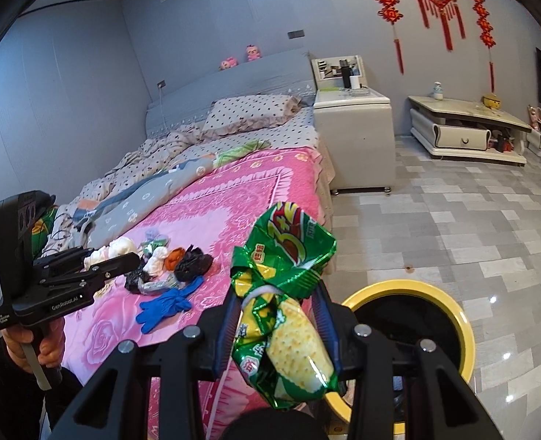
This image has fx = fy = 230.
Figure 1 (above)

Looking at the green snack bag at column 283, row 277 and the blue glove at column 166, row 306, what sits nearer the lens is the green snack bag.
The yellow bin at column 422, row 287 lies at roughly 13 inches from the camera.
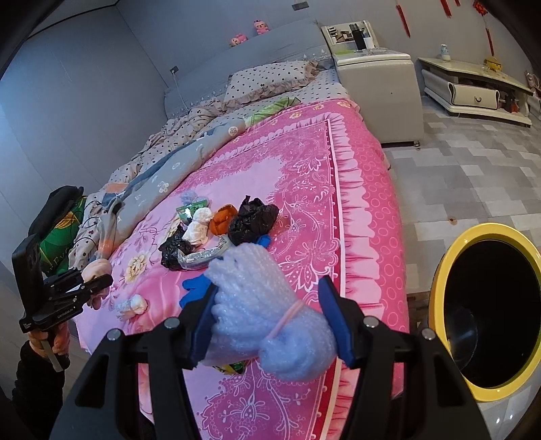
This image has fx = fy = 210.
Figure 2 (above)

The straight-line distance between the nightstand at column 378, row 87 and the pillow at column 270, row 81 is 33 inches.
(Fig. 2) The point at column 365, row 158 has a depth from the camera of 14 inches.
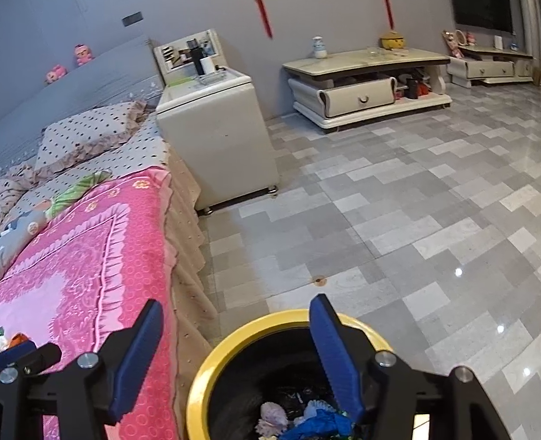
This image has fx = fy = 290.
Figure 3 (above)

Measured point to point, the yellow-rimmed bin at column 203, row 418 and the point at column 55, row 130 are 78 inches apart.
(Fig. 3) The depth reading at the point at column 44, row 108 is 62 inches.
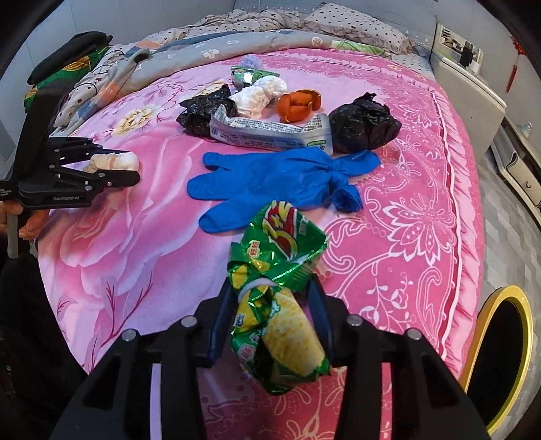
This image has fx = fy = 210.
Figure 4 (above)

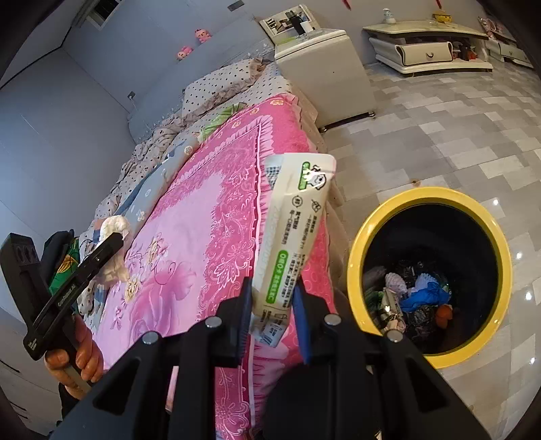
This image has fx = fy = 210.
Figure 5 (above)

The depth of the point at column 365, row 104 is 40 inches.
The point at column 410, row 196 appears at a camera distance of 11 inches.
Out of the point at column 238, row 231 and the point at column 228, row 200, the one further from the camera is the point at column 228, row 200.
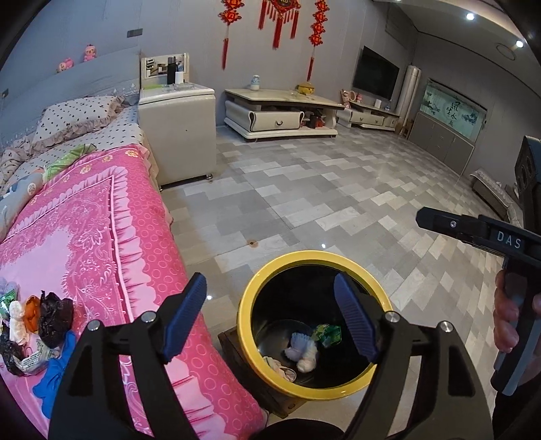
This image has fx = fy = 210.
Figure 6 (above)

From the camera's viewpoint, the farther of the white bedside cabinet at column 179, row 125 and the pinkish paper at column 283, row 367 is the white bedside cabinet.
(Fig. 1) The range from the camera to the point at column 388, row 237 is 41 inches.
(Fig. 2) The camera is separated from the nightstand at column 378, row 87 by 32 inches.
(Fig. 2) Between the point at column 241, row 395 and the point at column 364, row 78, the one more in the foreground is the point at column 241, row 395.
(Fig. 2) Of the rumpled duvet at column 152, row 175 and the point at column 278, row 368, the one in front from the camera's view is the point at column 278, row 368.
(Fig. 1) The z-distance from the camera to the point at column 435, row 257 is 33 inches.
